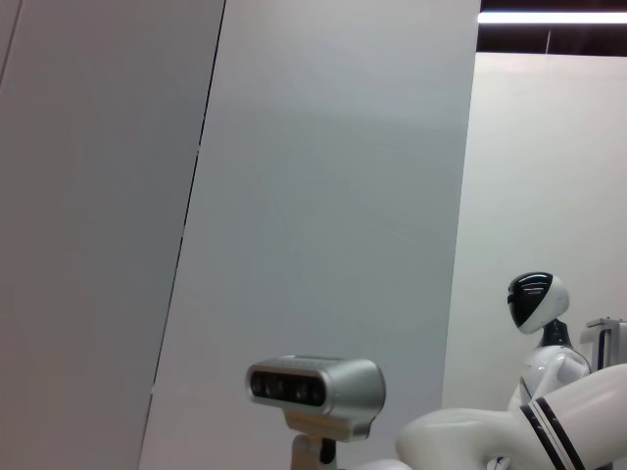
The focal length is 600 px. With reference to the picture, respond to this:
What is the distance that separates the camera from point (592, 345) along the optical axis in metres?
2.045

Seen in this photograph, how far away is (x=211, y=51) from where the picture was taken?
36.76 inches

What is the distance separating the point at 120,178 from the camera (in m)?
0.720

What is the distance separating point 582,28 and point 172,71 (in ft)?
12.845

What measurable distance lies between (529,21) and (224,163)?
374.1 cm

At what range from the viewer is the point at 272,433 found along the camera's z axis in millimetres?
814

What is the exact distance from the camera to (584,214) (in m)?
2.794

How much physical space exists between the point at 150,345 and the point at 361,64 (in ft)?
1.698

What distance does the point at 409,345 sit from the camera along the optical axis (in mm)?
811

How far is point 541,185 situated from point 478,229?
36.2 centimetres

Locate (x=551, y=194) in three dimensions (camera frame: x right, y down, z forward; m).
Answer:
(1.153, -0.206, 2.843)

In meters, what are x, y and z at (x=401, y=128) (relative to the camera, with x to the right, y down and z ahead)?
(0.138, -0.161, 0.877)

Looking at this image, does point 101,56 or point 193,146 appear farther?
point 193,146

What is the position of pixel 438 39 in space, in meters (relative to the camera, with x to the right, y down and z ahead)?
(0.195, -0.296, 0.894)

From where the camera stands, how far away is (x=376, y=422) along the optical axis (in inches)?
31.27

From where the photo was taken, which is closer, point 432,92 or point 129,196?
point 129,196

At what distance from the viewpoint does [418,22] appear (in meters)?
0.905

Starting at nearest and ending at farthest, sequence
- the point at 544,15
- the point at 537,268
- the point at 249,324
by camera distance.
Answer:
1. the point at 249,324
2. the point at 537,268
3. the point at 544,15

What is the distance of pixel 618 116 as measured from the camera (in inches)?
113.23

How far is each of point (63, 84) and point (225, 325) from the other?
40.0cm

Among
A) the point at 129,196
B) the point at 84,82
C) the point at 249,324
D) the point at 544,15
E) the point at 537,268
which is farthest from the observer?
the point at 544,15

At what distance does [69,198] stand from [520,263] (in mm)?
2499

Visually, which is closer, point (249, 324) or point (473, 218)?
point (249, 324)
